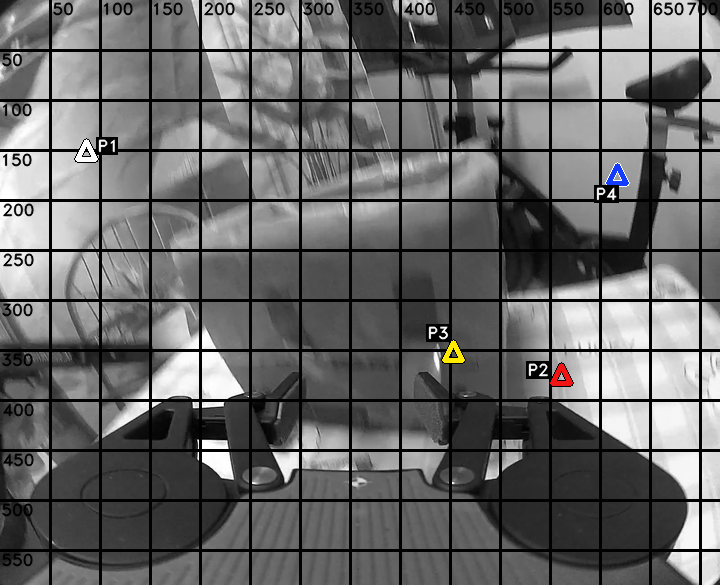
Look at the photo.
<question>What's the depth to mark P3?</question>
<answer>233mm</answer>
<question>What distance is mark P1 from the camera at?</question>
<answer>478mm</answer>
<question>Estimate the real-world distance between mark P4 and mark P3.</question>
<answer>1001mm</answer>
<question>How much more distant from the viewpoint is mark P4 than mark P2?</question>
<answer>464mm</answer>
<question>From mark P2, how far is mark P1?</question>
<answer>885mm</answer>
